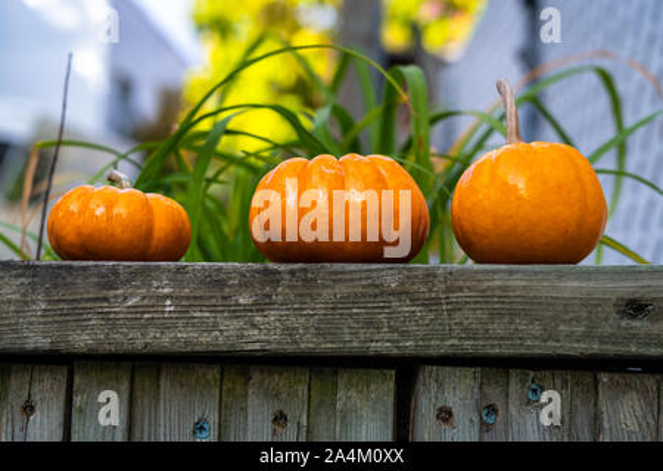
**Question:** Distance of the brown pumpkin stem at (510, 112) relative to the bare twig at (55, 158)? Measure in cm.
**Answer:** 25.6cm.

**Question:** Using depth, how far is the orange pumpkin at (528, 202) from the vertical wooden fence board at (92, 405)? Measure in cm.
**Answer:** 24.2cm.

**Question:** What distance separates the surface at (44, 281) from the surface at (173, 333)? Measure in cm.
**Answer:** 6.7cm.

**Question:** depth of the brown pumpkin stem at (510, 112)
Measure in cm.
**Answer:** 47.9cm.

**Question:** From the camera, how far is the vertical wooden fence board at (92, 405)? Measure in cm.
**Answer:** 44.5cm.

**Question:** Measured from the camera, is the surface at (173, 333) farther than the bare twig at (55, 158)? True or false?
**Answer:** False.

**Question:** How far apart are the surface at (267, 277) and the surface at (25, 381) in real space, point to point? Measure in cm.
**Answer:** 13.9cm.

